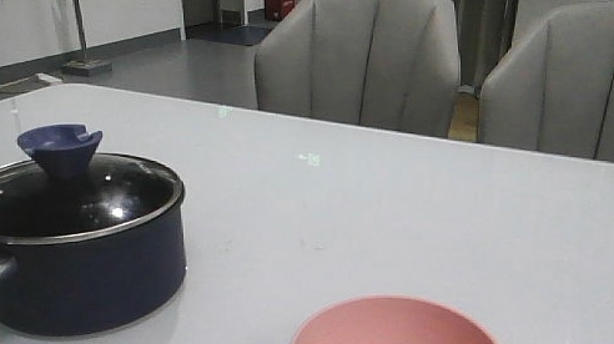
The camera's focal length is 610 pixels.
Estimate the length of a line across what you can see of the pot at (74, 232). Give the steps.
Real size ≈ 16.7 cm
Opposite edges: (69, 125), (69, 334)
Size in the image = 334 - 125 = 209 px
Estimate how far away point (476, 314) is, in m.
0.521
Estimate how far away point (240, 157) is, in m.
0.835
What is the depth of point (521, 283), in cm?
56.8
